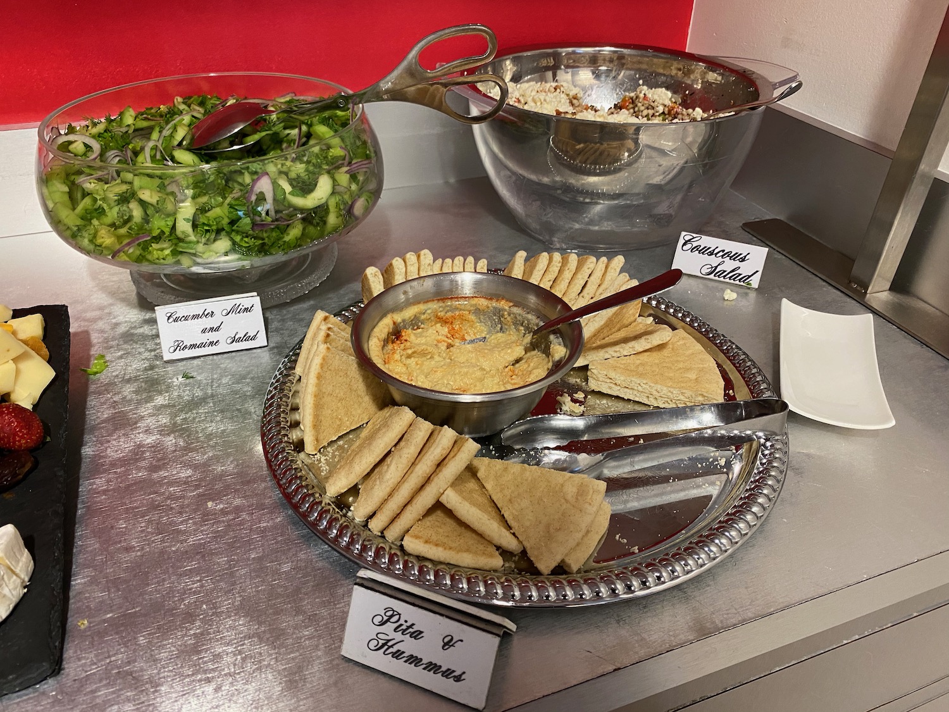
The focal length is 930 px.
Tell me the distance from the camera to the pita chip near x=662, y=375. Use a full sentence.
Along the camera's viewing axis, the pita chip near x=662, y=375 is 73.6 centimeters out.
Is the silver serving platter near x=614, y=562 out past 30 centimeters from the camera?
yes
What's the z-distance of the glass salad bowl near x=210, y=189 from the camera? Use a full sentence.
The estimated depth of the glass salad bowl near x=210, y=189 from the camera is 73.3 centimeters.
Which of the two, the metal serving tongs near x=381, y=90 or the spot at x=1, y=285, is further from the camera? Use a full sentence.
Comparing how far the metal serving tongs near x=381, y=90 and the spot at x=1, y=285 are from the camera, the farther is the spot at x=1, y=285.
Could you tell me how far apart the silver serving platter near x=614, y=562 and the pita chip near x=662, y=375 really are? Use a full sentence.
The straight-line distance between the silver serving platter near x=614, y=562 and the pita chip near x=662, y=375 is 18.3 centimeters.
